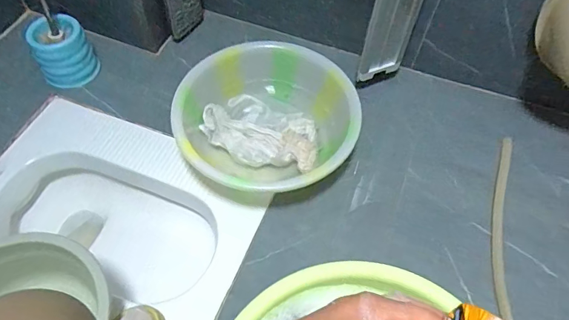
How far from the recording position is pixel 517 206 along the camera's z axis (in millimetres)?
835

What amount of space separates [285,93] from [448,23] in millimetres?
393

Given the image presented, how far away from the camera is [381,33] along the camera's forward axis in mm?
873

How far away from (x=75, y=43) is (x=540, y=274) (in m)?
1.071

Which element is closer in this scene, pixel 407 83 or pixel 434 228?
pixel 434 228

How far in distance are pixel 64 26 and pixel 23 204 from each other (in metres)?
0.401

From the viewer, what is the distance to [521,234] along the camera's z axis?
806 mm

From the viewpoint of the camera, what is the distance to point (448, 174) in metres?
0.886

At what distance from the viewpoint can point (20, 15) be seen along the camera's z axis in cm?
105.9

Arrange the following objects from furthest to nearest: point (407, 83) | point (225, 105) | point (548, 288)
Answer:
point (407, 83)
point (225, 105)
point (548, 288)

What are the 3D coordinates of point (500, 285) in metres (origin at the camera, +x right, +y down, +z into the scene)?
(0.385, 0.224, 0.746)

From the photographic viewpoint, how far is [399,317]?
251 mm

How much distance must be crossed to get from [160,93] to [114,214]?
31.5 cm

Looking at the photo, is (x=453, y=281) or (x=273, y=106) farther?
(x=273, y=106)

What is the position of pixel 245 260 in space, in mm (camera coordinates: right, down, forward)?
(-72, 187, 777)

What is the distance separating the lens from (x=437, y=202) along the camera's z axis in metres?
0.850

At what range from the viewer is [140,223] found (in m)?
1.003

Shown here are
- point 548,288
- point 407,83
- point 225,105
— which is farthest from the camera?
point 407,83

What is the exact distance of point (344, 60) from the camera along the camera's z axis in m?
1.088

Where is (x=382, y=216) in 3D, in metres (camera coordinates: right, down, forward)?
(0.196, 0.114, 0.842)

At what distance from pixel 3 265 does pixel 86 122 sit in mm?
362

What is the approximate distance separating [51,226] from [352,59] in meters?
0.824
